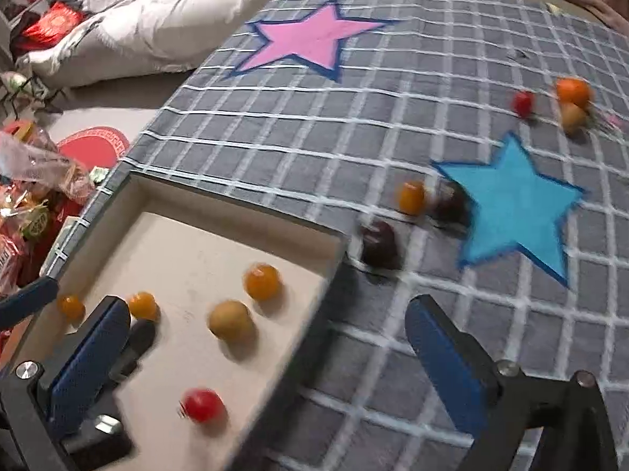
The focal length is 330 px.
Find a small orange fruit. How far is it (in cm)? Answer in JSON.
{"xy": [261, 280], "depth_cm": 19.4}
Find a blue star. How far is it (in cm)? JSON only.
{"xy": [522, 205], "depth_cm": 17.8}
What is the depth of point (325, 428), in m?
0.149
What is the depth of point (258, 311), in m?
0.201
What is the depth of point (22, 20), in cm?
171.8
